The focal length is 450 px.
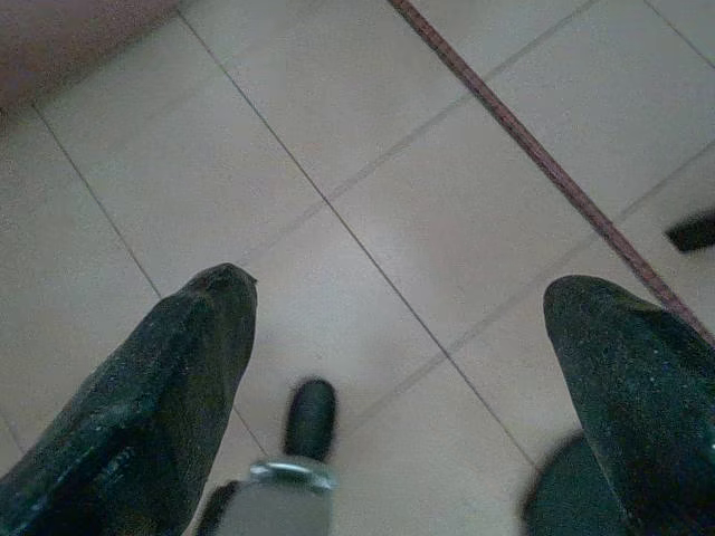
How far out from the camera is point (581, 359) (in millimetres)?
84

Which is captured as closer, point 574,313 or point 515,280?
point 574,313

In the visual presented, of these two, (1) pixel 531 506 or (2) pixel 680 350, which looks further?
(1) pixel 531 506

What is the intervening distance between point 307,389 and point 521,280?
36.1cm

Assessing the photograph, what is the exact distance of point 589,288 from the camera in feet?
0.279

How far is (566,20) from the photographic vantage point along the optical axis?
74.9 cm

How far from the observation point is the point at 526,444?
63.8cm

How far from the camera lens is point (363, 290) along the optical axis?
2.255 feet

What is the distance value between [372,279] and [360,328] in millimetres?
78

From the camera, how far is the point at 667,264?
0.679 meters

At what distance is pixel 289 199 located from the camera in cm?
71.5

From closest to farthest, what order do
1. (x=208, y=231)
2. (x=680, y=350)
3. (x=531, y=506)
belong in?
(x=680, y=350) < (x=531, y=506) < (x=208, y=231)

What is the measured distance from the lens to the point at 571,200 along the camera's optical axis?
70.0 cm

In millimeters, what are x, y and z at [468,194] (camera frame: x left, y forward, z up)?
(-178, 702, 104)

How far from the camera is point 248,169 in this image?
0.725 metres

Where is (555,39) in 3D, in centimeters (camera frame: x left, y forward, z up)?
(-33.8, 74.4, 37.4)

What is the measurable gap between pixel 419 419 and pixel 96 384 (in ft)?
2.107

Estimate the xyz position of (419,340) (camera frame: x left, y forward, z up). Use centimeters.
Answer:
(-9.5, 67.2, -12.1)

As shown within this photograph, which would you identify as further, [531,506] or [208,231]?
[208,231]

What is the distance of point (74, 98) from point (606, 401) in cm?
92.8

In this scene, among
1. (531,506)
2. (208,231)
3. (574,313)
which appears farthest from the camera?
(208,231)

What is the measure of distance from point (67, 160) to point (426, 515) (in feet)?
2.633

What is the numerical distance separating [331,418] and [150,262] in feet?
1.229
